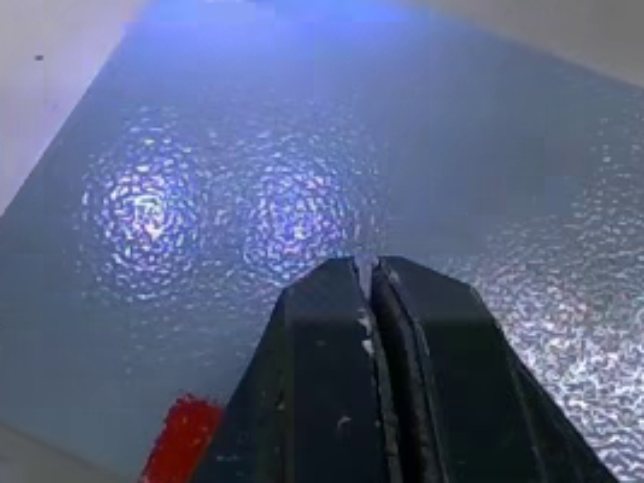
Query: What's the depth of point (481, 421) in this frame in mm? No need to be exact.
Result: 70 millimetres.
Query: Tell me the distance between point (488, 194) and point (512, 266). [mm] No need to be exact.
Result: 10 millimetres.
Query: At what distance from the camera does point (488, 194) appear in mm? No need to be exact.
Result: 114 millimetres.
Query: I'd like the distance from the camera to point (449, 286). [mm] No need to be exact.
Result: 92 millimetres.
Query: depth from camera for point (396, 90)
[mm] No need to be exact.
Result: 121 millimetres.
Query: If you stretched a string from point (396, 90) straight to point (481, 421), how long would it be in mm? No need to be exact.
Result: 60 millimetres.
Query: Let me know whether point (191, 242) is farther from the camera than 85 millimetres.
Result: Yep.
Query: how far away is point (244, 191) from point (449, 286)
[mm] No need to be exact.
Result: 31 millimetres.
